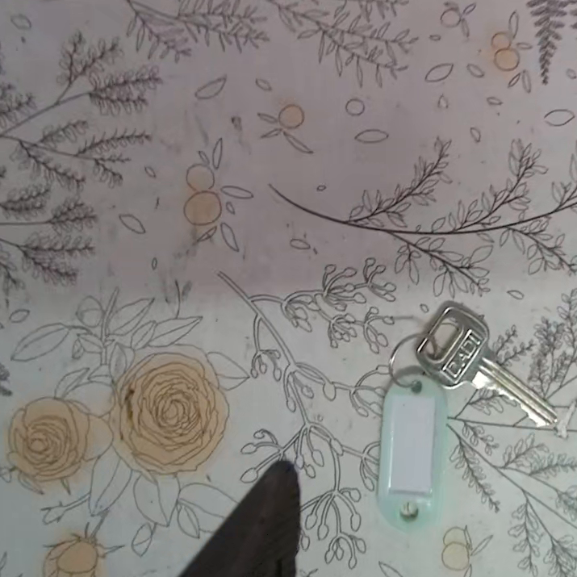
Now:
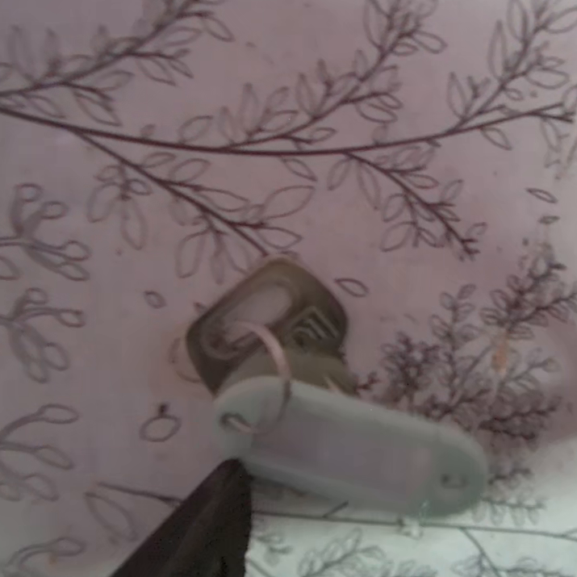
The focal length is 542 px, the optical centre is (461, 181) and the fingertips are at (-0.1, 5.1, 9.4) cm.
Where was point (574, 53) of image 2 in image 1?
out of view
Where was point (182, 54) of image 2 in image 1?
[431, 191]
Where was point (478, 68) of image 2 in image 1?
[565, 178]
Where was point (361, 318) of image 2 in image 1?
[522, 310]
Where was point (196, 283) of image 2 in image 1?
[442, 298]
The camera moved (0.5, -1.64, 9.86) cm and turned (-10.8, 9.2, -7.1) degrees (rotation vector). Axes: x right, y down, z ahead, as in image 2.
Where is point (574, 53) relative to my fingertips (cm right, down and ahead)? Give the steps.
Match in image 1: out of view, so can't triangulate
Depth ~ 9.7 cm
Right of the camera ~ 2.0 cm
Down from the camera ~ -2.1 cm
Offset = (right, down, depth) - fingertips = (2.0, -2.1, 9.7) - (-0.1, 5.1, 9.4) = (2.1, -7.2, 0.3) cm
Is that point where the fingertips would close? no
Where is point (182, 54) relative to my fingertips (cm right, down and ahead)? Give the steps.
Match in image 1: (431, 191)
Lens distortion: small
Corrected for the turn = (431, 191) rotated by (10.8, -9.2, 7.1) degrees = (346, 78)
Disparity in x = 346 - 182 = 164 px
Pixels from centre = 346 - 461 = -115 px
Depth = (focal length * move right - pixels from centre * move ahead) / disparity = (542 * 0.5 - (-115) * 9.86) / 164 = (271 - (-1133.9)) / 164 = 1404.9 / 164 = 8.6 cm
Right of the camera = (x - centre x) * depth / focal length = (182 - 461) * 8.6 / 542 = -4.4 cm
Down from the camera = (y - centre y) * depth / focal length = (54 - 181) * 8.6 / 542 = -2.0 cm
Offset = (right, down, depth) - fingertips = (-4.4, -2.0, 8.6) - (-0.1, 5.1, 9.4) = (-4.3, -7.1, -0.8) cm
Is that point where the fingertips would close? no
